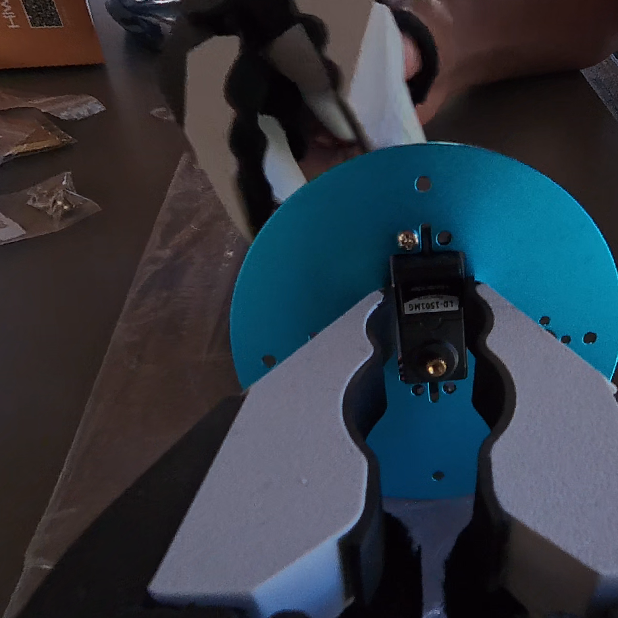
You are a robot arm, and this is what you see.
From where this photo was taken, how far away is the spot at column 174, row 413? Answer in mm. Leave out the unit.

210

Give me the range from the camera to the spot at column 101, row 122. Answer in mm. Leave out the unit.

341

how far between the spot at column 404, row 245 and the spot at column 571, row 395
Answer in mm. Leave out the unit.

71

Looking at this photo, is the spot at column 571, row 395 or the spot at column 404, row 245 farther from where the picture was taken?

spot at column 404, row 245

